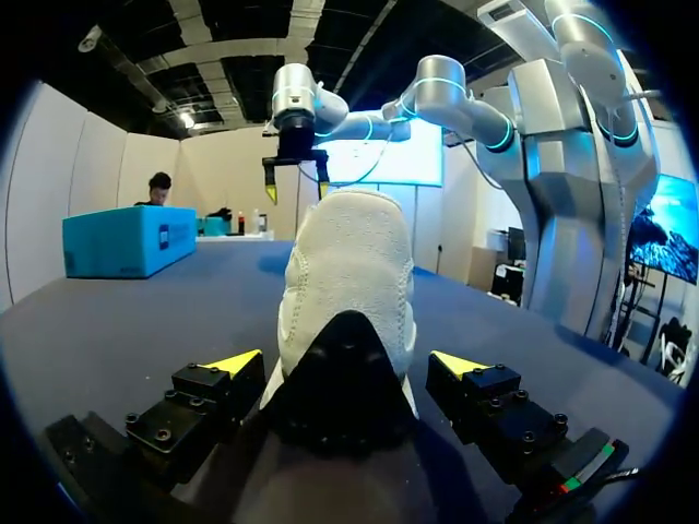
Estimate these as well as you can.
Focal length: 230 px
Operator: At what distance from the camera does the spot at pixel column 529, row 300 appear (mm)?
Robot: Roughly 575 millimetres.
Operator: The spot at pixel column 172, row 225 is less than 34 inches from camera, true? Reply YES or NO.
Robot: YES.
